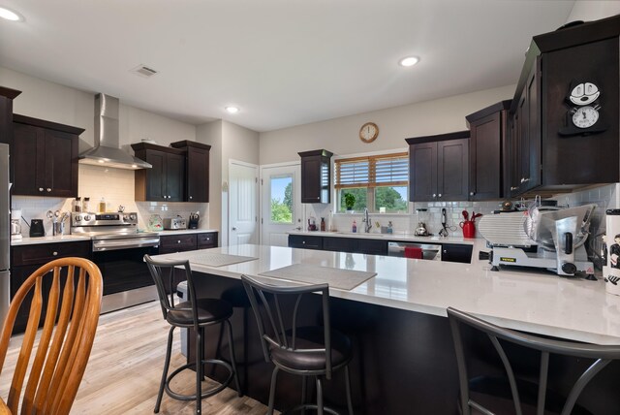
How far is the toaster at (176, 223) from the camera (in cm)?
487.1
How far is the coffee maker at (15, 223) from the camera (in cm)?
323.2
